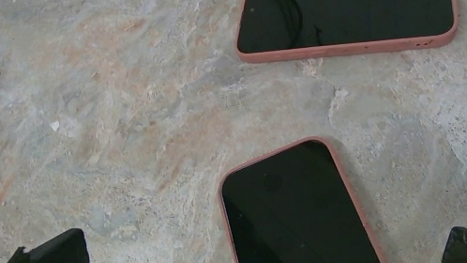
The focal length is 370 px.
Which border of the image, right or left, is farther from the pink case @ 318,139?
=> Left
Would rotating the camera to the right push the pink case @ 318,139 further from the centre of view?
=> No
